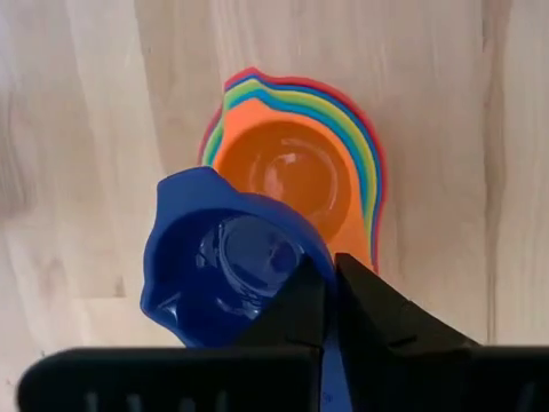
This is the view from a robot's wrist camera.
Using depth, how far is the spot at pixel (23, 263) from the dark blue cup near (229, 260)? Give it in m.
0.246 m
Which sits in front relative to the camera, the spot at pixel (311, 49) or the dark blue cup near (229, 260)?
the dark blue cup near (229, 260)
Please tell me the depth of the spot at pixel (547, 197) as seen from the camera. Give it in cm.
17.7 cm
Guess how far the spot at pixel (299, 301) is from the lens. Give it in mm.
73 mm
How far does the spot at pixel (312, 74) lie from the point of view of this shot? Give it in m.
0.199 m
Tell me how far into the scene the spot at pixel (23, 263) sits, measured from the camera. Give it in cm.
28.5 cm
